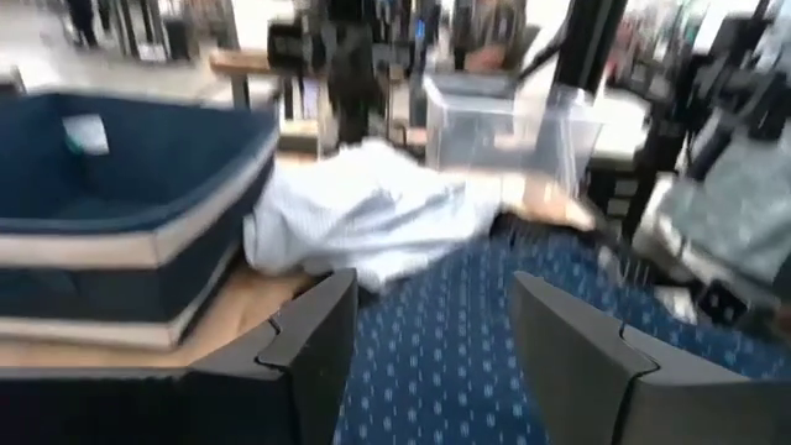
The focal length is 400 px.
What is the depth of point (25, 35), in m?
3.360
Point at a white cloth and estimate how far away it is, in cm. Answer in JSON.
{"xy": [361, 210], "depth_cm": 41.7}
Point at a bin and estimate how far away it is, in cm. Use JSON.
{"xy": [132, 174], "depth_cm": 48.3}
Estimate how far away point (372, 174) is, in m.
0.473
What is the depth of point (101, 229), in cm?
23.7
